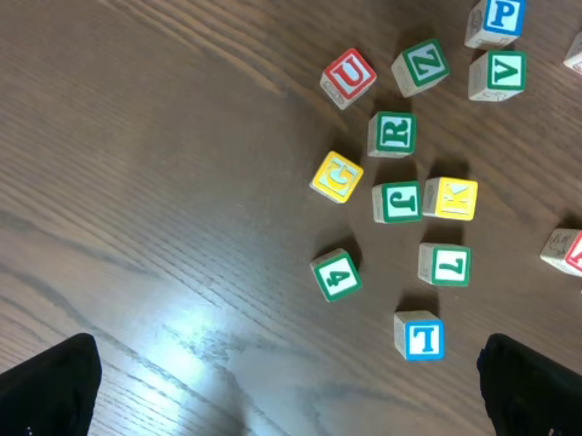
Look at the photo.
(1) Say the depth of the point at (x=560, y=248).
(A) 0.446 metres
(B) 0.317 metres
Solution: B
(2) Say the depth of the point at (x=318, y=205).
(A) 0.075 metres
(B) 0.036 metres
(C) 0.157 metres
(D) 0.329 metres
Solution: D
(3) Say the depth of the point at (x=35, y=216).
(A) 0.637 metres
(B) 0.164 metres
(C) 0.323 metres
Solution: C
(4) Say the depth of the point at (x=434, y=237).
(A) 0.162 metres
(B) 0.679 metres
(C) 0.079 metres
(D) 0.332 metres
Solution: D
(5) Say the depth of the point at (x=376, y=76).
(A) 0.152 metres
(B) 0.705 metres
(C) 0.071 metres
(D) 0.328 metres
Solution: D
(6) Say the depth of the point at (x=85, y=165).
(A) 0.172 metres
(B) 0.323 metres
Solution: B
